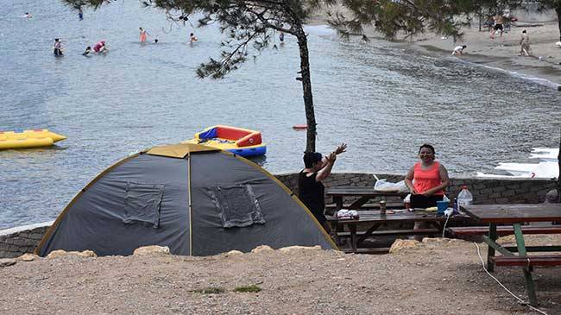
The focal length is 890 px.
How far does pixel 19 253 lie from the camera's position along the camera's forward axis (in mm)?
10812

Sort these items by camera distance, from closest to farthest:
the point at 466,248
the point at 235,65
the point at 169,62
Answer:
the point at 466,248 → the point at 235,65 → the point at 169,62

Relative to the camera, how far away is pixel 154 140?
32.6 metres

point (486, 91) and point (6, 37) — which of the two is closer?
point (486, 91)

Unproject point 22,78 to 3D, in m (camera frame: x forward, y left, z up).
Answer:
(50.59, 14.70, 4.47)

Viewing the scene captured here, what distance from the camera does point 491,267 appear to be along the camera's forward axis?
25.4 ft

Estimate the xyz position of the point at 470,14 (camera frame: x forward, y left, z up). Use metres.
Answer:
(11.41, -2.44, 1.84)

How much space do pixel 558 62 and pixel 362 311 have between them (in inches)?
1766

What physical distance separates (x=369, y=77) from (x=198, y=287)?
42843 mm

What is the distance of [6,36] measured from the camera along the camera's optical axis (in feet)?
245

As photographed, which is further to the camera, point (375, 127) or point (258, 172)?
point (375, 127)

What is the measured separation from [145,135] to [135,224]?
24.1 m

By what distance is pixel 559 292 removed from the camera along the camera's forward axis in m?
7.09

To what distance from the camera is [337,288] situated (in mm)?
7289

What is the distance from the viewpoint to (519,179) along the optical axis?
12.9 metres

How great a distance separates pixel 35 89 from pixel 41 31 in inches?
1318

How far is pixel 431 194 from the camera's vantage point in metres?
11.0

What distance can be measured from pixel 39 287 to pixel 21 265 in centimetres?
97

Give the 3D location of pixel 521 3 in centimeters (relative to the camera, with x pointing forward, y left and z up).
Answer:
(1046, -284, 181)

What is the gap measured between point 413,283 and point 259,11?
8.16 meters

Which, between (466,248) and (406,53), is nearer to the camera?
(466,248)

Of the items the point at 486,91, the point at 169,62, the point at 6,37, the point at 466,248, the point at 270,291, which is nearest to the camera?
the point at 270,291

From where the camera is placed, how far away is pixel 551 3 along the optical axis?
34.0 ft
